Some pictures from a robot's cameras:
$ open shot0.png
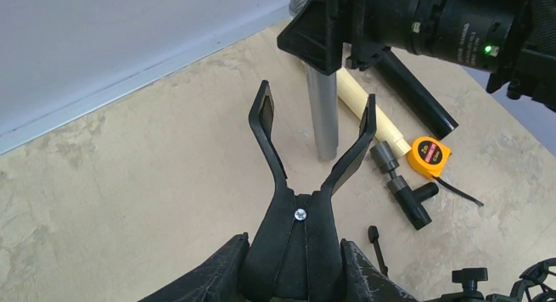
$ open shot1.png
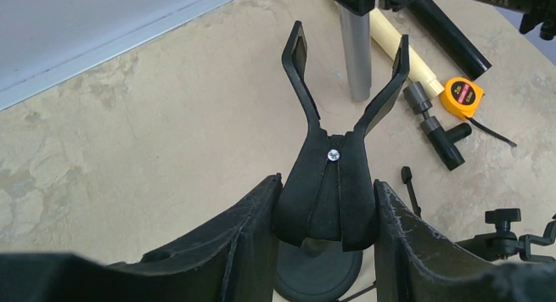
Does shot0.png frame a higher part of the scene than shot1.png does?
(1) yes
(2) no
(1)
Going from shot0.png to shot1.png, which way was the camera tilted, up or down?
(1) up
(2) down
(2)
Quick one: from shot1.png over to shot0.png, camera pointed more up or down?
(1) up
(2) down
(1)
